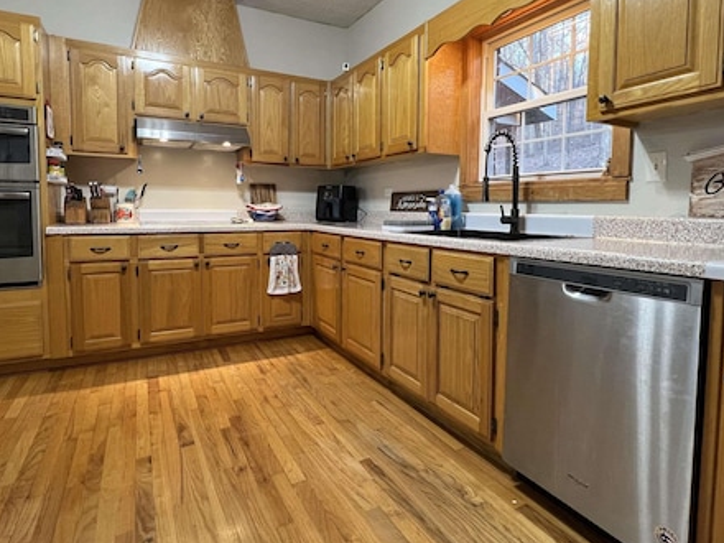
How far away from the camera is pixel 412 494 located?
5.44 feet

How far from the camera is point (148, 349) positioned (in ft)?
10.2

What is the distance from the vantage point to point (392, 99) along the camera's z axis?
9.28 ft

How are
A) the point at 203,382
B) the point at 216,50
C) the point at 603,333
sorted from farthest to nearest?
the point at 216,50 → the point at 203,382 → the point at 603,333

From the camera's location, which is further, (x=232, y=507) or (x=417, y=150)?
(x=417, y=150)

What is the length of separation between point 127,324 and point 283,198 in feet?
5.63

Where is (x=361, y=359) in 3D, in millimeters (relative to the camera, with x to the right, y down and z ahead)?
(-6, 546, 2776)

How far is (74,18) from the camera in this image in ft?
9.86

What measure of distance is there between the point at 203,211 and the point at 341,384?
1990 mm

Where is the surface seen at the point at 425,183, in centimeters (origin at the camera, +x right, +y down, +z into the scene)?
(47, -66, 309)

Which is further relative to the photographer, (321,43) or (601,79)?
(321,43)

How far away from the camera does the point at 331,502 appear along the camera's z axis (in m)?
1.61

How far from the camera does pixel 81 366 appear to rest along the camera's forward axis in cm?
293

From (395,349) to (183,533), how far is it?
1.26 meters

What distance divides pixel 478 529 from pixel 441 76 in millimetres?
2342

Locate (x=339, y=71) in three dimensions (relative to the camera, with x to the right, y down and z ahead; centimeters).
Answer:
(-22, -200, 404)

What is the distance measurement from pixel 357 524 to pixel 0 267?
256cm

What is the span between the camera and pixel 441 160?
2906mm

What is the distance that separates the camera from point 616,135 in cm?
183

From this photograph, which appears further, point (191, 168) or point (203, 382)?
point (191, 168)

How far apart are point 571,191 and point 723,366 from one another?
3.81ft

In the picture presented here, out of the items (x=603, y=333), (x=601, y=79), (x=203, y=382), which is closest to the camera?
(x=603, y=333)

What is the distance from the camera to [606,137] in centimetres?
196
